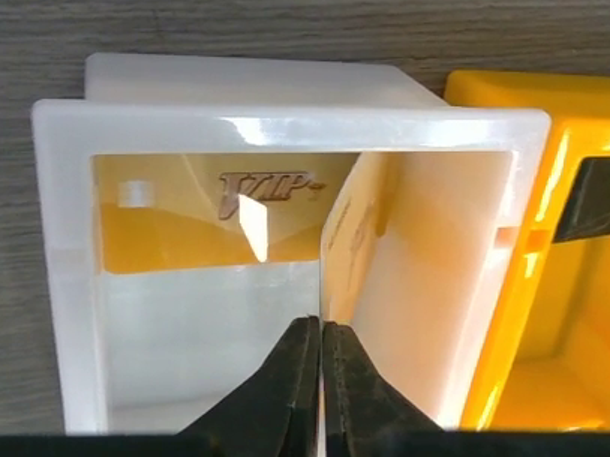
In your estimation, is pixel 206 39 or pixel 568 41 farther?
pixel 568 41

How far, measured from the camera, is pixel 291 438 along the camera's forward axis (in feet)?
0.26

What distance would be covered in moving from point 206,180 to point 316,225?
0.128ft

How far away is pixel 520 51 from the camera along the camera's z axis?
0.24 metres

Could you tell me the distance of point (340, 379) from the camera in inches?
3.90

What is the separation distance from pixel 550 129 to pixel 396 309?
0.291 feet

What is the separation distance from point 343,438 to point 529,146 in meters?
0.11

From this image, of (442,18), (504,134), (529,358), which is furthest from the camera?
(529,358)

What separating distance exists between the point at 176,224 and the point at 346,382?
11.0cm

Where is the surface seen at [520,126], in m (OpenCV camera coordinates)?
(0.054, -0.025, 0.159)

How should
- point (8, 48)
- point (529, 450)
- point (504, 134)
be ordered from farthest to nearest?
point (8, 48), point (504, 134), point (529, 450)

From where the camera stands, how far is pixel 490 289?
0.18 meters

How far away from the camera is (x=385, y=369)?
239mm

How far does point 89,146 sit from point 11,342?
0.459 feet

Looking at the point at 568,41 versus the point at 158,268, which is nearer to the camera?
the point at 158,268

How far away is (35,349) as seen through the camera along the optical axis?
0.25 metres

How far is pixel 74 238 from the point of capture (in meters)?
0.14

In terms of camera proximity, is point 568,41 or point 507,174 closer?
point 507,174

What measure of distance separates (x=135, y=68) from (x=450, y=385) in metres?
0.13

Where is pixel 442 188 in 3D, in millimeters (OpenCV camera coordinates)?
(41, -12, 193)

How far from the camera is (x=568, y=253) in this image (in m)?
0.29

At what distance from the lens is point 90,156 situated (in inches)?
5.33

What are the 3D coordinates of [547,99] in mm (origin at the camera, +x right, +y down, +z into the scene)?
(76, -40, 199)
